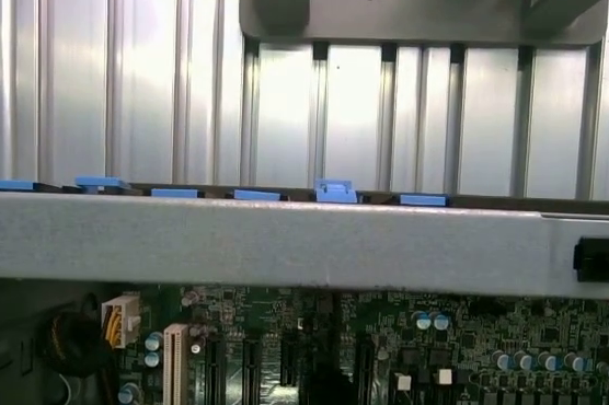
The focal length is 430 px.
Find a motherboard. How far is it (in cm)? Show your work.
Position in the image: (515, 371)
Edge pixels: (119, 369), (607, 391)
Size in pixels = sqrt((607 - 119)**2 + (391 - 369)**2) = 488 px
Actual size ~ 27.2 cm
Depth = focal length * actual size / size in pixels = 430 * 27.2 / 488 = 24.0 cm
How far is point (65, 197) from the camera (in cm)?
8.3
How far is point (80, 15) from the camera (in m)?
0.241
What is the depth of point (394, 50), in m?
0.248
